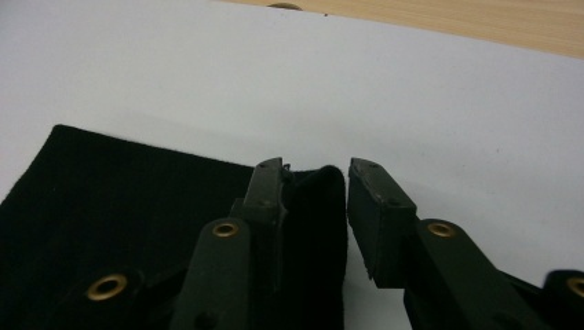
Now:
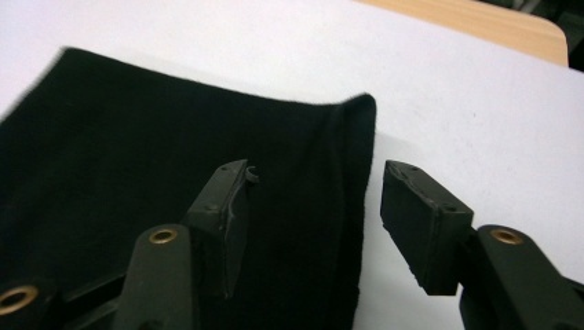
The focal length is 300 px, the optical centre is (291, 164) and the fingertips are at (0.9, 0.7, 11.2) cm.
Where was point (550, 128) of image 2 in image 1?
out of view
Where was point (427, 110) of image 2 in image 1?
[437, 150]
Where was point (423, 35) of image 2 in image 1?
[433, 49]
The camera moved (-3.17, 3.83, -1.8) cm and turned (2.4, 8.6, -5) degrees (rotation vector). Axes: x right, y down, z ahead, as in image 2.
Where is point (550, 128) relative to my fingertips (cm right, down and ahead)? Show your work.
Same point in image 1: out of view, so can't triangulate
Depth ≈ 18.1 cm
Right of the camera ≈ 15.8 cm
Down from the camera ≈ -2.2 cm
Offset = (right, down, depth) − fingertips = (15.8, -2.2, 18.1) − (0.9, 0.7, 11.2) = (14.9, -2.9, 6.9) cm
If I closed now, would that point be between the fingertips? no
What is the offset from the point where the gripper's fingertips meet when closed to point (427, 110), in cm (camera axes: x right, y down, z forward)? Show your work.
Same point in image 1: (437, 150)
Lens distortion: small
With the camera's turn undone = (437, 150) rotated by (-2.4, -8.6, 5) degrees = (385, 173)
Disparity in y = 173 − 110 = 63 px
Pixels from centre = 173 − 164 = 9 px
Depth = (focal length × move down − pixels from centre × move ahead) ÷ disparity = (300 × 3.83 − 9 × (-1.8)) ÷ 63 = (1149 − (-16.2)) ÷ 63 = 1165.2 ÷ 63 = 18.5 cm
Right of the camera = (x − centre x) × depth ÷ focal length = (427 − 291) × 18.5 ÷ 300 = 8.4 cm
Down from the camera = (y − centre y) × depth ÷ focal length = (110 − 164) × 18.5 ÷ 300 = -3.3 cm
Offset = (right, down, depth) − fingertips = (8.4, -3.3, 18.5) − (0.9, 0.7, 11.2) = (7.5, -4.0, 7.3) cm
If I closed now, would that point be between the fingertips? no
